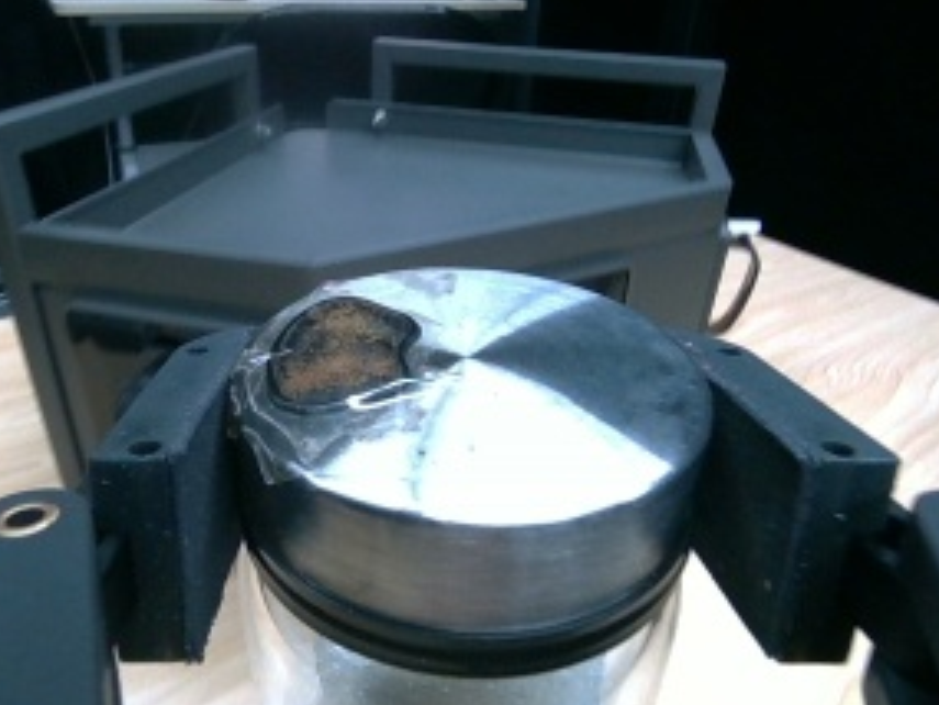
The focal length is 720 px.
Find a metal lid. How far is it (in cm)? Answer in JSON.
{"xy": [472, 410], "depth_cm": 7.9}
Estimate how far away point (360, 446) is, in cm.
7.5
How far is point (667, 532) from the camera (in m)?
0.075
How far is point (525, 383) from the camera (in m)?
0.082
